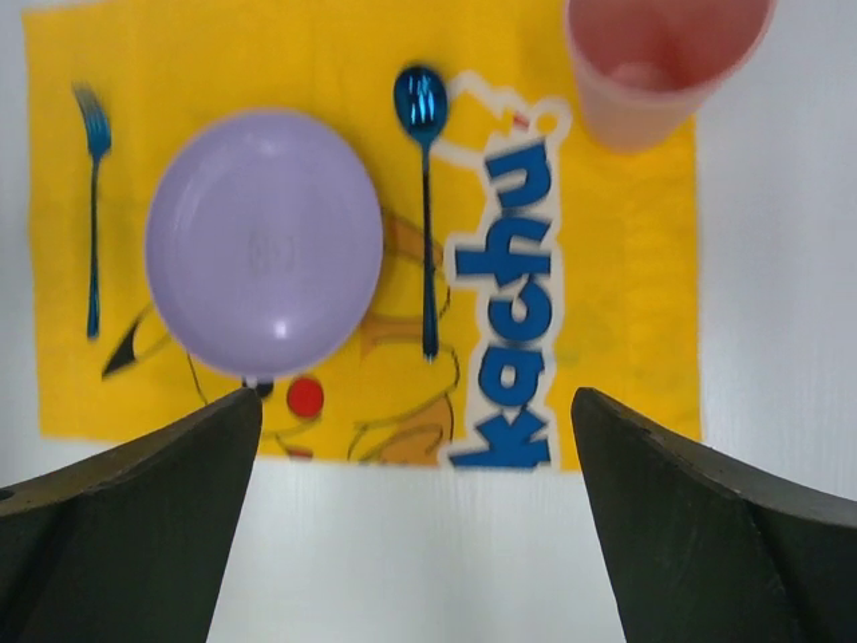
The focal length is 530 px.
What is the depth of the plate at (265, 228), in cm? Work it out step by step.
Physical span ≈ 19.9 cm
Opposite edges: (263, 113), (263, 379)
Span in the image = 379 − 113 = 266 px
Depth = focal length × physical span / span in the image = 530 × 19.9 / 266 = 39.7 cm
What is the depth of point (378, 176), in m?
0.391
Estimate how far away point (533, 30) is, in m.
0.363
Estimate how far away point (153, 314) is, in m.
0.441
